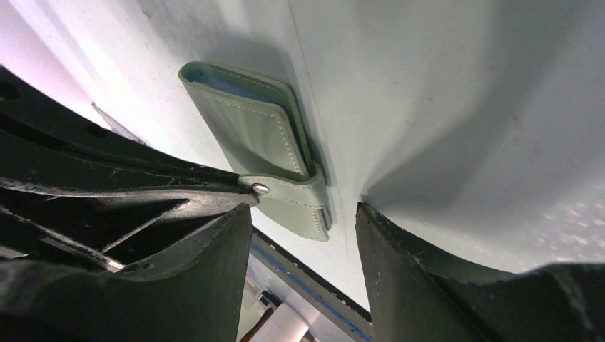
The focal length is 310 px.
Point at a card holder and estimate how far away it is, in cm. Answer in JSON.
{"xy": [245, 102], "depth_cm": 12.4}
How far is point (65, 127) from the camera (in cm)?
13.1
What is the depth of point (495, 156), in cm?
8.1
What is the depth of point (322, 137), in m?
0.131
